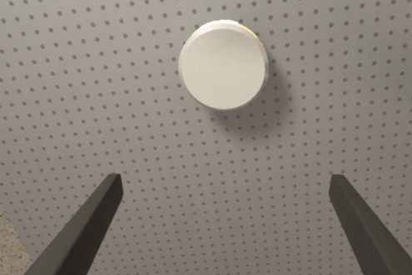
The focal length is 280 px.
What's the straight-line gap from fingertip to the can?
16.1 cm.

